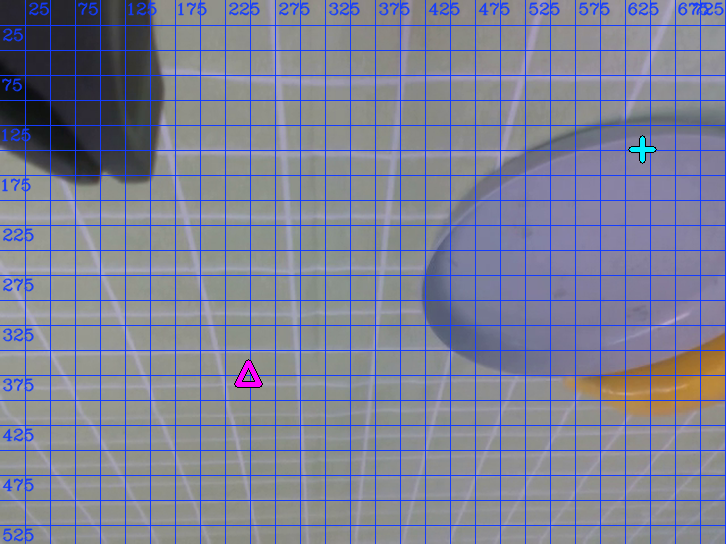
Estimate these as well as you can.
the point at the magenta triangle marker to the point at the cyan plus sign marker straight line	0.278 m.
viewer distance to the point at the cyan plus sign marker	0.303 m.
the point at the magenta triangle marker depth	0.451 m.
